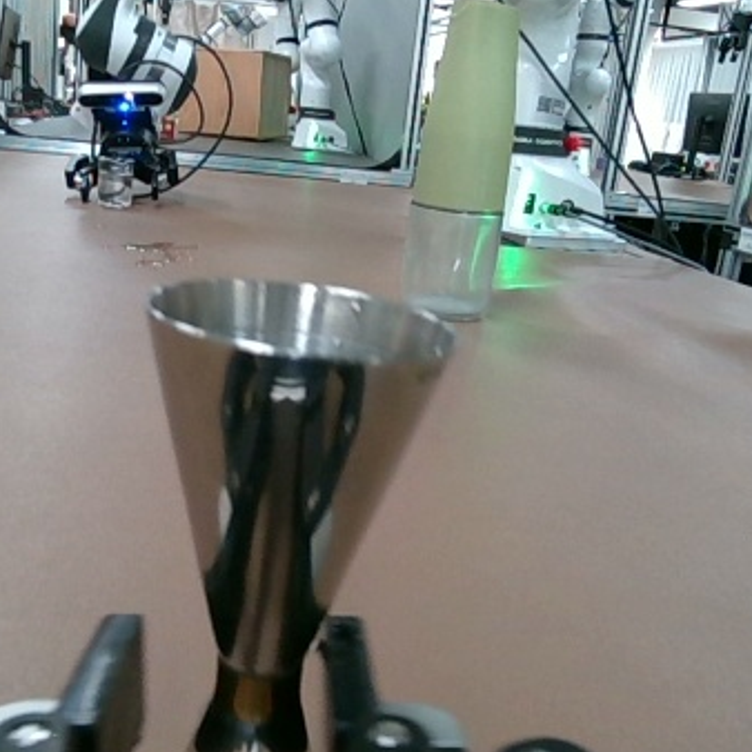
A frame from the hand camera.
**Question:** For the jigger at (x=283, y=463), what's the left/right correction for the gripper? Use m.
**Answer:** Probably 0.010 metres right.

